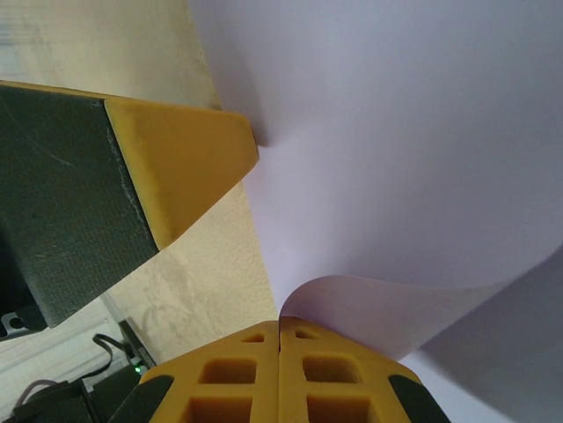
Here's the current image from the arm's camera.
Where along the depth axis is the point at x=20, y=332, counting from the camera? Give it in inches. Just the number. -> 3.6
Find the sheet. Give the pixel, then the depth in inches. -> x=396, y=132, 2.8 inches
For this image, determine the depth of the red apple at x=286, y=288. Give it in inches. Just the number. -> Red apple not visible.
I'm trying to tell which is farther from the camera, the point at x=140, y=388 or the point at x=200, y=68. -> point at x=200, y=68
